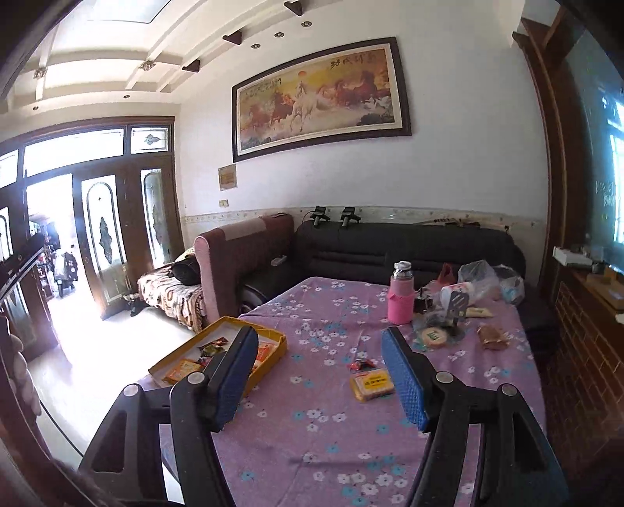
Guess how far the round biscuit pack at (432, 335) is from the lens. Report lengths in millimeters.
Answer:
585 millimeters.
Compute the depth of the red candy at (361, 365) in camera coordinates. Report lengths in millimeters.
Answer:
519 millimeters.
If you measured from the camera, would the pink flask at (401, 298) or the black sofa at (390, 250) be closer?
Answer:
The pink flask.
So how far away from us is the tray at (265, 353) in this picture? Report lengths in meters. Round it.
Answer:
0.57 meters.
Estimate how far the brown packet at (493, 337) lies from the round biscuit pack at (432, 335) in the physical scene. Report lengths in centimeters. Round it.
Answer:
18 centimeters.
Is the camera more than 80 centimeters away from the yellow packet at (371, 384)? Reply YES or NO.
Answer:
NO.
